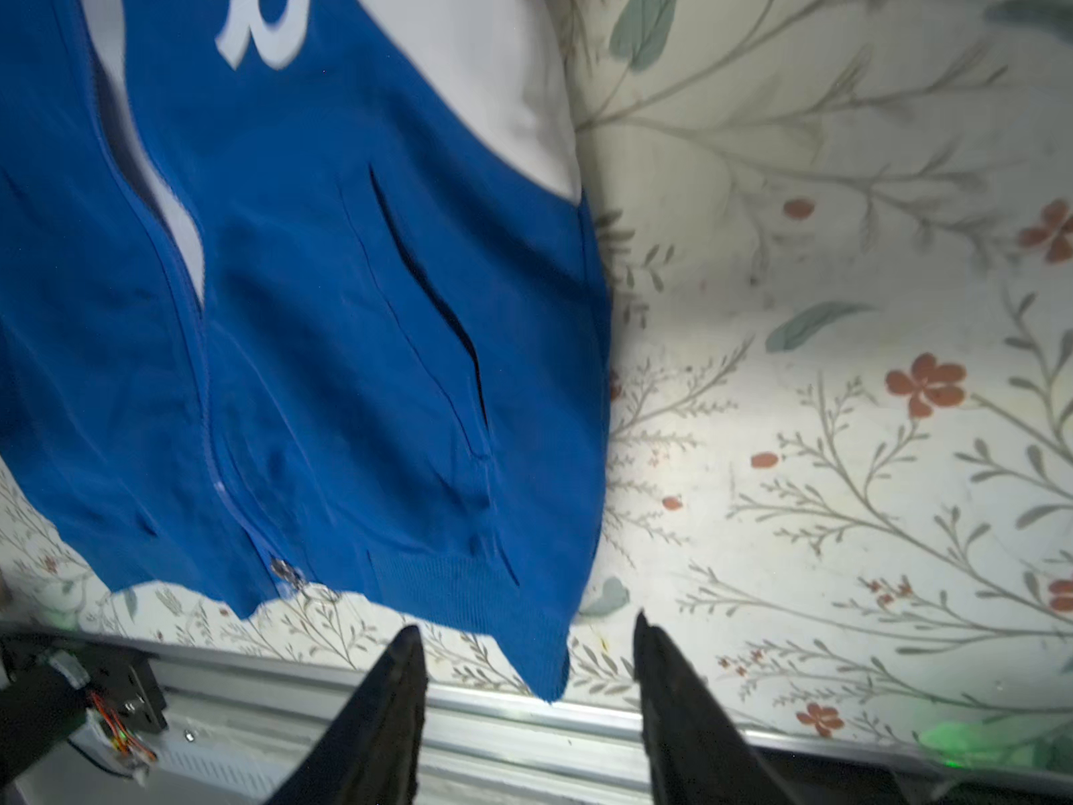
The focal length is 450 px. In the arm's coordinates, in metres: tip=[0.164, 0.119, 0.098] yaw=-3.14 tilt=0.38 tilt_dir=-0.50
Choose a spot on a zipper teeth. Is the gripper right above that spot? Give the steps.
Zipper teeth: at (170, 261)
Going straight down, the gripper lands at: (620, 470)
Gap right in the image ≈ -0.214 m
Gap up in the image ≈ 0.071 m
Image right, in the arm's axes = (cos(yaw), sin(yaw)) = (cos(-3.14), sin(-3.14)) = (-1.000, -0.002)
Image up, in the arm's axes = (-sin(yaw), cos(yaw)) = (0.002, -1.000)
Move = gap right · image right + gap up · image up = -0.214 · (-1.000, -0.002) + 0.071 · (0.002, -1.000) = (0.214, -0.071) m
New position = tip + move = (0.164, 0.119) + (0.214, -0.071) = (0.378, 0.048) m
Distance to move = √(0.214² + (-0.071)²) = 0.225 m
Lined up (within 0.02 m)? 0.225 ≥ 0.02, so no
